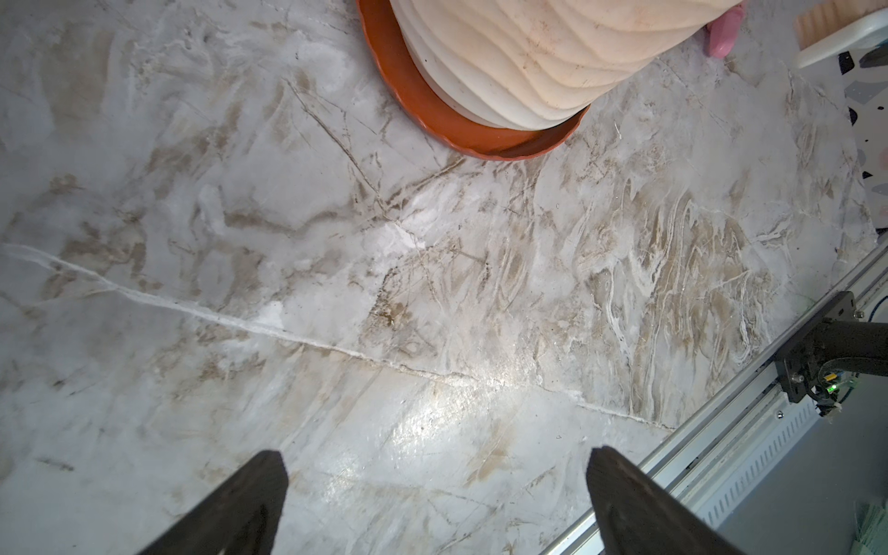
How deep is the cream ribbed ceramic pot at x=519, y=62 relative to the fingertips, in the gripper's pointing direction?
About 5.3 inches along the axis.
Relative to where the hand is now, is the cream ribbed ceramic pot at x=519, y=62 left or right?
Hmm, right.
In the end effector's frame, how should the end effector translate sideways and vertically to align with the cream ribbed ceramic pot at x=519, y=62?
Move 1.7 inches right and 4.5 inches up.
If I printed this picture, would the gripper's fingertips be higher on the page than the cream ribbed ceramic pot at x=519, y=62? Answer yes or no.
No.
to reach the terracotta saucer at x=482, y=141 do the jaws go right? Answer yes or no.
Yes
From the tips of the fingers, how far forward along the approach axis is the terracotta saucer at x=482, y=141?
That'd be 8.0 inches.
